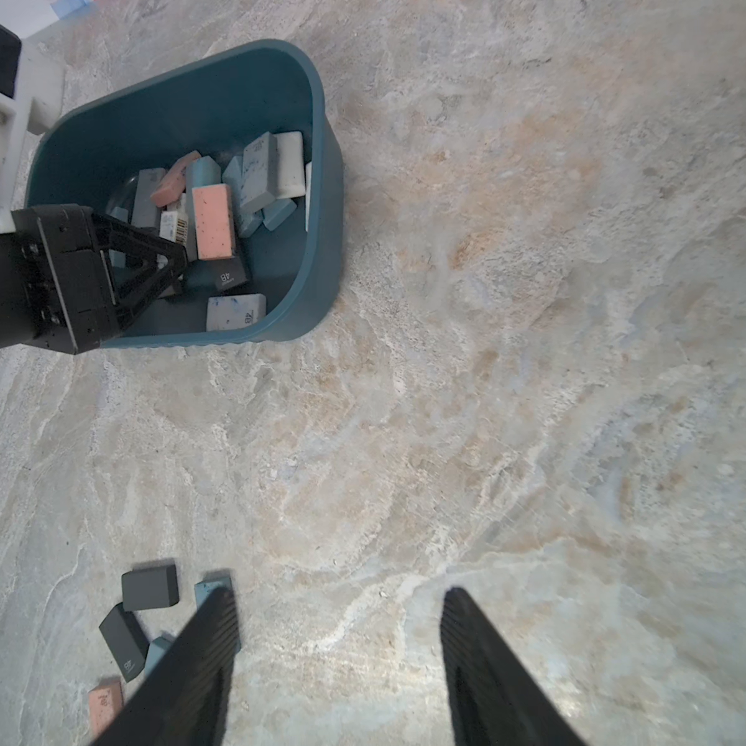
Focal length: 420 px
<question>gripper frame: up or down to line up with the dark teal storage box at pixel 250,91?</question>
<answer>Up</answer>
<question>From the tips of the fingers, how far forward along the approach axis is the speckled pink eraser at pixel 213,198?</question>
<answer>23.4 cm</answer>
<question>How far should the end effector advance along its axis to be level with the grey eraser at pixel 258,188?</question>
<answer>22.4 cm</answer>
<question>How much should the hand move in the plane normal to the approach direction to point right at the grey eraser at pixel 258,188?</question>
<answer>Left 5.5 cm, up 6.7 cm</answer>
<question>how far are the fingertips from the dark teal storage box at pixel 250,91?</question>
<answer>28.6 cm</answer>
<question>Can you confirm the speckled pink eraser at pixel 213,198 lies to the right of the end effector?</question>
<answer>No</answer>
